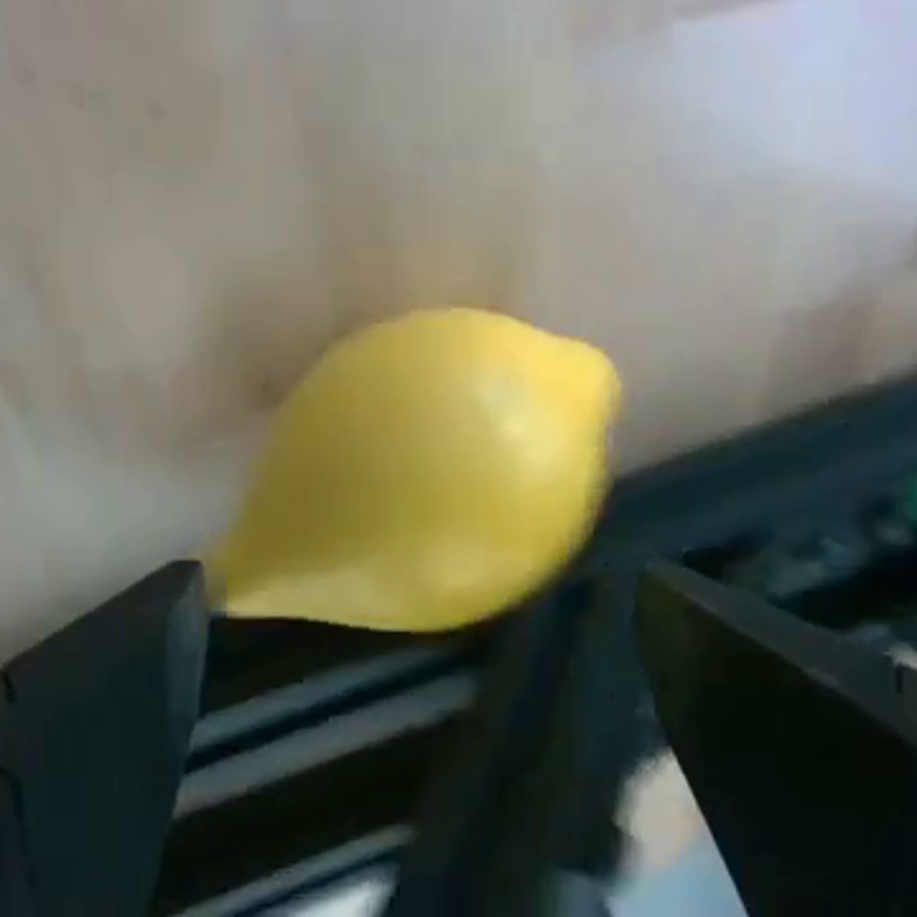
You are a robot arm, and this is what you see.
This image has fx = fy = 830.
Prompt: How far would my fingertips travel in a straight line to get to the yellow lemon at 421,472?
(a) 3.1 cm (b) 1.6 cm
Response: b

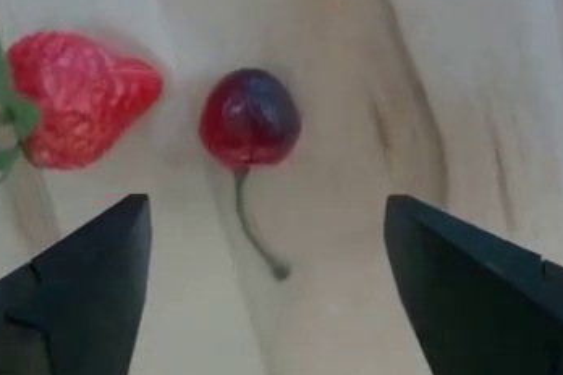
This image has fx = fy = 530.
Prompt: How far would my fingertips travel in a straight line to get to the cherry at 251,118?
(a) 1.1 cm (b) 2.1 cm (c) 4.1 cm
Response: b

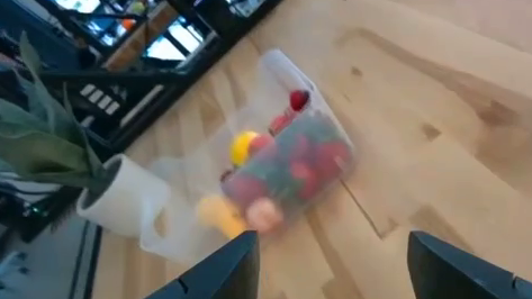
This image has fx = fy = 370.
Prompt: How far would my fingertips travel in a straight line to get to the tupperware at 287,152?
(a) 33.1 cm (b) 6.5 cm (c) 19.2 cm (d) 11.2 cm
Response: c

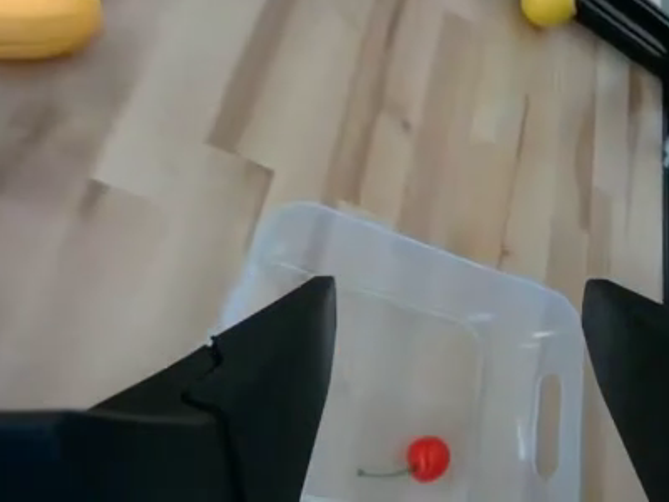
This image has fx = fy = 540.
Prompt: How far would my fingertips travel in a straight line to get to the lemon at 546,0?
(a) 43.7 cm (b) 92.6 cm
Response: a

